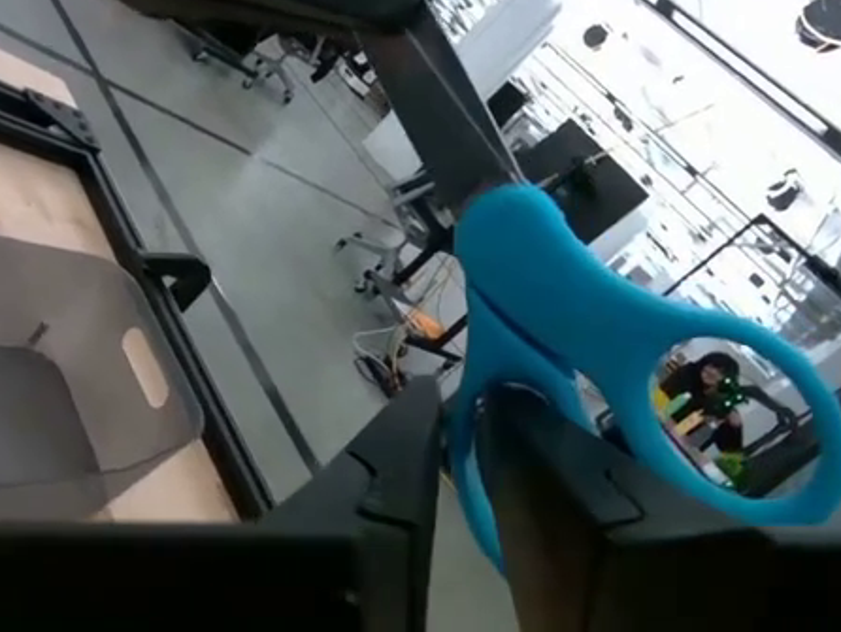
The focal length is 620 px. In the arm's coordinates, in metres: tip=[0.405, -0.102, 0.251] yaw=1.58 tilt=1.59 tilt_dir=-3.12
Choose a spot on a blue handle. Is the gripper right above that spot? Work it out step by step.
Blue handle: pixel (562, 319)
Where the gripper would land: (456, 407)
Error right in the picture ≈ -0.002 m
Error up in the picture ≈ -0.008 m (as if seen from straight overhead; perspective puts the point's pixel above the landing spot)
Picture right, in the arm's axes = (cos(yaw), sin(yaw)) = (cos(1.58), sin(1.58)) = (-0.009, 1.000)
Picture up, in the arm's axes = (-sin(yaw), cos(yaw)) = (-1.000, -0.009)
Move = error right × picture right + error up × picture up = -0.002 × (-0.009, 1.000) + (-0.008) × (-1.000, -0.009) = (0.008, -0.002) m
New position = tip + move = (0.405, -0.102) + (0.008, -0.002) = (0.413, -0.104) m
Length of the move = √(0.008² + (-0.002)²) = 0.008 m
Lined up (within 0.02 m)? 0.008 < 0.02, so yes
